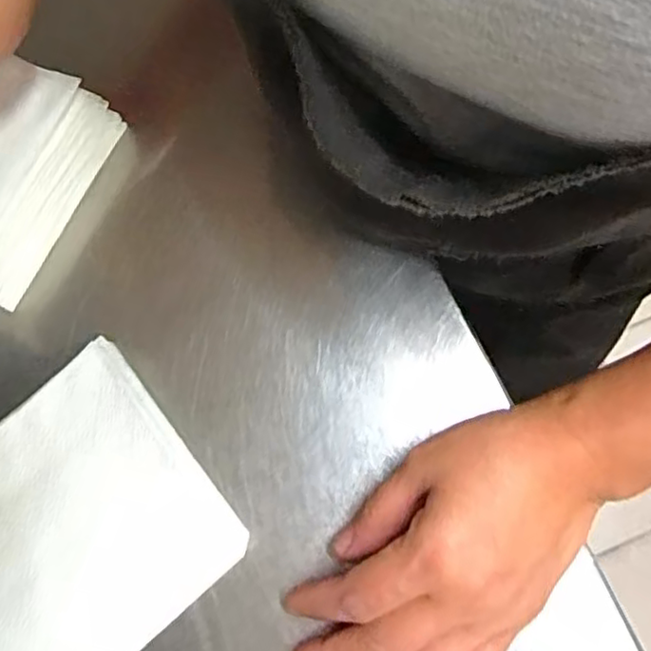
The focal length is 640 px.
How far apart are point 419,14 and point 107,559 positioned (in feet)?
0.942

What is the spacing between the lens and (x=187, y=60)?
18.48 inches

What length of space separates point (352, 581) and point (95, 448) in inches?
5.61

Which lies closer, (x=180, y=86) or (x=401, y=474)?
(x=401, y=474)

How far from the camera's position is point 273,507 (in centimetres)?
34.4

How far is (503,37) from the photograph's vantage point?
16.8cm

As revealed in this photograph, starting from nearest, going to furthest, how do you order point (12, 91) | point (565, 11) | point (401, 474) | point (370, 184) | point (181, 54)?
point (565, 11) → point (370, 184) → point (401, 474) → point (12, 91) → point (181, 54)

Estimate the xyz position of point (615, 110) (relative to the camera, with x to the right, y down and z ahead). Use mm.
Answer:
(81, -60, 171)

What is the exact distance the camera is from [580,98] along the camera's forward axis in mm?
172

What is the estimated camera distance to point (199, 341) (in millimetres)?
360

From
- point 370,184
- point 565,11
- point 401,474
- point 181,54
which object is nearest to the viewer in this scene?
point 565,11

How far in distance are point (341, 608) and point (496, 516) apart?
78 mm

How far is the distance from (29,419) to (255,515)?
126mm

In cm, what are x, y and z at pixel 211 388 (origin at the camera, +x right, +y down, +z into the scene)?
(-6.1, 3.1, 35.7)

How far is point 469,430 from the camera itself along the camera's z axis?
1.007 feet

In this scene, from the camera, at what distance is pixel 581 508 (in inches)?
11.81

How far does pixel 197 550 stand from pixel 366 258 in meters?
0.170

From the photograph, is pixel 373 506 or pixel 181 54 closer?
pixel 373 506

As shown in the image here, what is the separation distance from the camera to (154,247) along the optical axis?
0.373 m

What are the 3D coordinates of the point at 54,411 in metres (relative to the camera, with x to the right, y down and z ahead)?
(-0.140, 0.041, 0.344)

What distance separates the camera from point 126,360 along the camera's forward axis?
357 millimetres

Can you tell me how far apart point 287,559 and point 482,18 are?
269 millimetres

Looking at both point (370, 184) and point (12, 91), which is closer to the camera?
point (370, 184)
